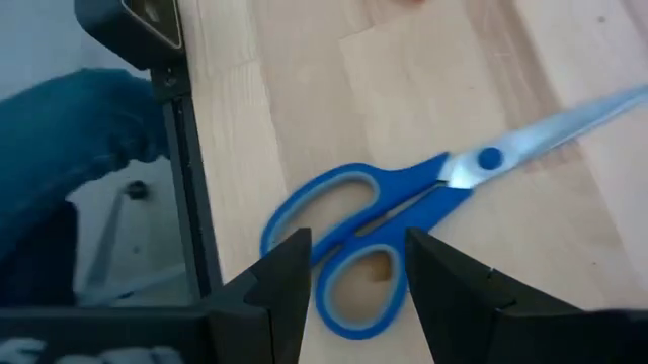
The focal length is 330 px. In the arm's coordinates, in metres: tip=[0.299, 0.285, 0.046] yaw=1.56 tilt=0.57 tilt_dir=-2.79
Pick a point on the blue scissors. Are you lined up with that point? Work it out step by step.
Blue scissors: at (406, 218)
Going straight down, the gripper lands at: (368, 239)
Offset right in the picture ≈ 0.017 m
Offset up in the picture ≈ 0.009 m
Picture right, in the arm's axes = (cos(yaw), sin(yaw)) = (cos(1.56), sin(1.56)) = (0.011, 1.000)
Picture up, in the arm's axes = (-sin(yaw), cos(yaw)) = (-1.000, 0.011)
Move = offset right × picture right + offset up × picture up = 0.017 × (0.011, 1.000) + 0.009 × (-1.000, 0.011) = (-0.009, 0.017) m
Target = tip + move = (0.299, 0.285) + (-0.009, 0.017) = (0.290, 0.302) m
Distance to move = √((-0.009)² + 0.017²) = 0.019 m
Lined up (within 0.02 m)? 0.019 < 0.02, so yes
